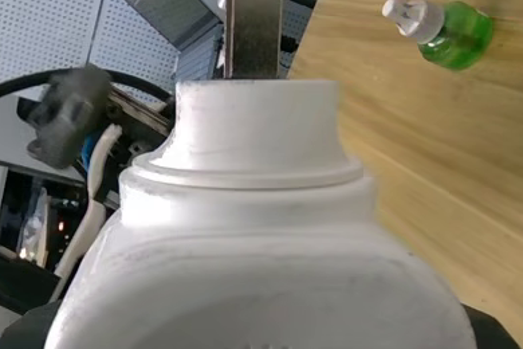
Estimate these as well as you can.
length (the green bottle seen at (452, 34)):
8.1 centimetres
the white cap seen at (420, 18) major axis length:
4.5 centimetres
the white cap seen at (420, 18) z-depth:
37.4 centimetres
